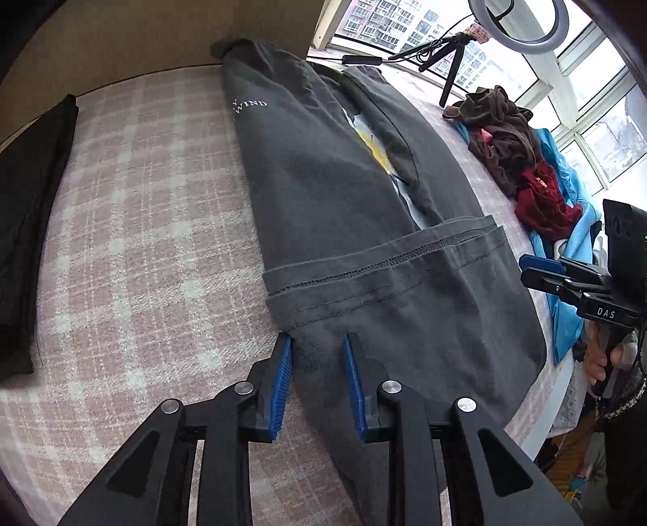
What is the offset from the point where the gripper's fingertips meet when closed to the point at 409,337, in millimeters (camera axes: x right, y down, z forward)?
(57, 6, 17)

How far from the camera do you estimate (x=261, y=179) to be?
0.16m

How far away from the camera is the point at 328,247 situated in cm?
15.1

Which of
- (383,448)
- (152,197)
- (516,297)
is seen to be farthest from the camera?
(516,297)

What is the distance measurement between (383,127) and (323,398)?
254 millimetres

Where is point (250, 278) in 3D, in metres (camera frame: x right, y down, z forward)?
(-0.041, 0.003, 0.144)

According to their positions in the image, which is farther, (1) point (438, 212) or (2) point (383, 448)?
(1) point (438, 212)

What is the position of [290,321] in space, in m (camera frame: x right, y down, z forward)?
(-0.016, 0.025, 0.129)

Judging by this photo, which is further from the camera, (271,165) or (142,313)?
(271,165)

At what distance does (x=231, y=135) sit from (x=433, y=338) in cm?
22.3

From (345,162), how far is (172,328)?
0.533ft

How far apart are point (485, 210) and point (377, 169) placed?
204mm

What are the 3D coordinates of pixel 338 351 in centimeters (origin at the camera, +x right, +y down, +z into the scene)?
(1.0, 4.2, 13.0)

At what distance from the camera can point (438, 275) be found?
0.547 feet

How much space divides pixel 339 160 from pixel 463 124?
375 mm

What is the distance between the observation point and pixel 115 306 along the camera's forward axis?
10.9cm

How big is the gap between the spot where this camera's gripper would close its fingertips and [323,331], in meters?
0.004

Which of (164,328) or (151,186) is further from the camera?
(151,186)

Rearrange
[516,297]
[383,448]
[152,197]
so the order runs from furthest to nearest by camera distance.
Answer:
1. [516,297]
2. [152,197]
3. [383,448]

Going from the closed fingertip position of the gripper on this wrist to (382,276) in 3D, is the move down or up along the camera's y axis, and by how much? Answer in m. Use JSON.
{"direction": "up", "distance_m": 0.033}

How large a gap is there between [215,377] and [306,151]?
0.16 m

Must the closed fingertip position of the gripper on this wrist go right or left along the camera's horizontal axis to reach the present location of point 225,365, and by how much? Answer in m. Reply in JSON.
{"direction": "left", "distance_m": 0.051}

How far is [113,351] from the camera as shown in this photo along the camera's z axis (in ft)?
0.33

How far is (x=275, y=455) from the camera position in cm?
11.0

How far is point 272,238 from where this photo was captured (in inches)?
5.83

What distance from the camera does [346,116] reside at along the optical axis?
0.21 meters

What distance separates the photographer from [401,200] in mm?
184
